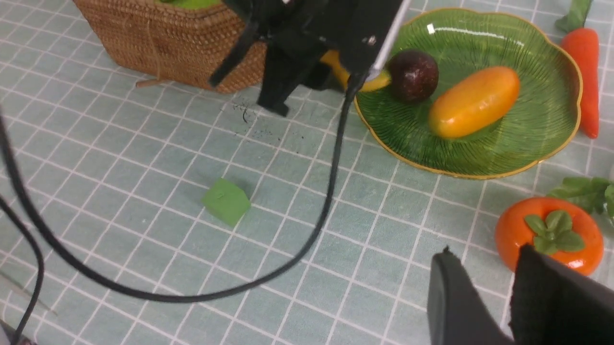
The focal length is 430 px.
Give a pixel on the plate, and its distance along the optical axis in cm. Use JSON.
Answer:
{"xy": [537, 119], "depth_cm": 50.6}

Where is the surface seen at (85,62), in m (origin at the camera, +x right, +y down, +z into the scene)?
(-0.352, -0.180, 0.666)

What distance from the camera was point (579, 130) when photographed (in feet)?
1.642

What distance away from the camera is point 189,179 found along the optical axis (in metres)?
0.534

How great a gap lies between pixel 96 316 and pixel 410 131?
40.6cm

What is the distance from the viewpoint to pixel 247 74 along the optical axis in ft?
1.894

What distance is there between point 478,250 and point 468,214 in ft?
0.134

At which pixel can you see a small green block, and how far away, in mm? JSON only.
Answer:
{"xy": [225, 201], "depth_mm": 474}

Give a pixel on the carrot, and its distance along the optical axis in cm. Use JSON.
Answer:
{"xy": [582, 71], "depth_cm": 50.1}

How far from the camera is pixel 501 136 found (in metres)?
0.503

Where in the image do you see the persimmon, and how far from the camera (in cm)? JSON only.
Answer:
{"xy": [549, 234], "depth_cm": 38.9}

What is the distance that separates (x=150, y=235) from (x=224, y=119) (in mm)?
176

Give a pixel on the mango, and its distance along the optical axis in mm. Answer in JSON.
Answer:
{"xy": [472, 101], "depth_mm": 461}

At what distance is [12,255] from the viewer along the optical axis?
51.3 centimetres

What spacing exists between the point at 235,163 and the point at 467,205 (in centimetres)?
27.6

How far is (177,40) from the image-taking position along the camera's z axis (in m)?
0.523

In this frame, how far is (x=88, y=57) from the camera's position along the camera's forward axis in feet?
2.198

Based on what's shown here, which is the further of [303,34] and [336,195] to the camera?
[336,195]

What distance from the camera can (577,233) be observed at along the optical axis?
38.1cm

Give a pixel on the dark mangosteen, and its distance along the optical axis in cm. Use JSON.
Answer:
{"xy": [413, 75], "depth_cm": 49.7}

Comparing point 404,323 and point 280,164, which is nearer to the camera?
point 404,323

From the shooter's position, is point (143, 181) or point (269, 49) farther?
point (143, 181)

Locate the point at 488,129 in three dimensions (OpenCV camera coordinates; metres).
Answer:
(0.198, -0.059, 0.505)
